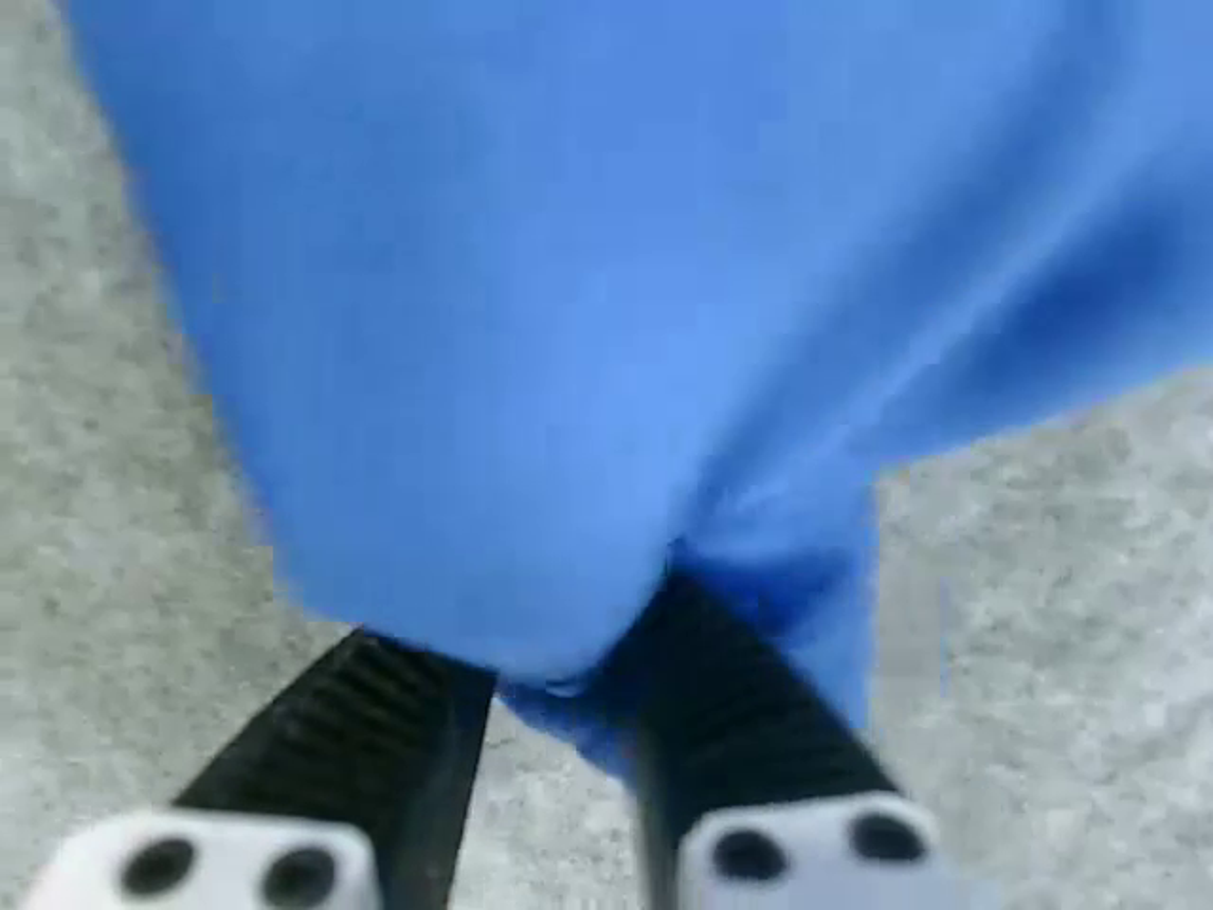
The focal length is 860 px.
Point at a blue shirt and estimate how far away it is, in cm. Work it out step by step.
Position in the image: (571, 342)
Endpoints: (201, 363), (1185, 363)
Size in pixels = 1185 - 201 = 984 px
True size: about 11.8 cm
Depth = focal length * true size / size in pixels = 860 * 11.8 / 984 = 10.3 cm
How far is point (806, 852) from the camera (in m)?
0.07
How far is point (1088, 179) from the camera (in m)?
0.09
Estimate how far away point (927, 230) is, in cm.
9.5
